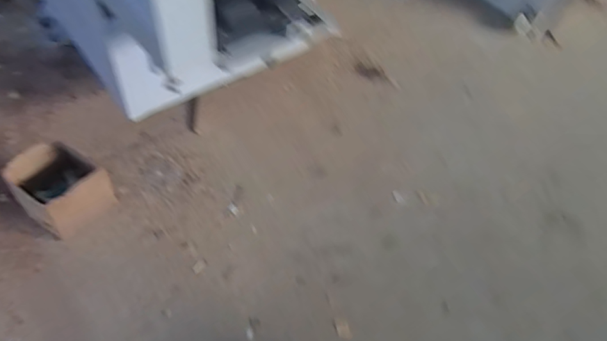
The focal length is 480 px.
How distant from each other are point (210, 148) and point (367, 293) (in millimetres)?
713

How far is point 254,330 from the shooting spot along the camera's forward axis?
4.299 ft

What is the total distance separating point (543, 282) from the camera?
4.721ft

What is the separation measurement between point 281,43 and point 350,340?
31.49 inches

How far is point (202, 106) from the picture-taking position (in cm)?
169.6

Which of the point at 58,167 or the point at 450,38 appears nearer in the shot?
the point at 58,167

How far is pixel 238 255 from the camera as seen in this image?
1416mm

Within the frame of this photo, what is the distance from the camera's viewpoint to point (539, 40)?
2.224m

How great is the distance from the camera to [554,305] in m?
1.399

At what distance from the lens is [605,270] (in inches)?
55.13

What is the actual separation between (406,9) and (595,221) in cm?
123.8

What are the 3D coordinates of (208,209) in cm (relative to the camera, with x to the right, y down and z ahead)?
(-29.6, 12.1, 150.4)

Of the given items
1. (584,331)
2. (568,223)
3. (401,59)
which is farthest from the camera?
(401,59)

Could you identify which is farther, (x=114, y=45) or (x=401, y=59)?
(x=401, y=59)

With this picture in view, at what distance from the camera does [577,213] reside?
59.08 inches

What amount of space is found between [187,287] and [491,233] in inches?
37.36

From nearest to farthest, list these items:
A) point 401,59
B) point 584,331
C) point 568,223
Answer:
point 584,331 < point 568,223 < point 401,59

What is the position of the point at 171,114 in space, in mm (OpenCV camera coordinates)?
(-466, -198, 1700)

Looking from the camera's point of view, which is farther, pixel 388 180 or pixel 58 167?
pixel 388 180

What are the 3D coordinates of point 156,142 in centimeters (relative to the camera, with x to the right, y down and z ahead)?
(-51.2, -9.7, 167.8)

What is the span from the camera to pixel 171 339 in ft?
4.196

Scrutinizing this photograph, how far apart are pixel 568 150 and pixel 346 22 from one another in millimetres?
1103

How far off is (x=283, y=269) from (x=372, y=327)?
29.8cm
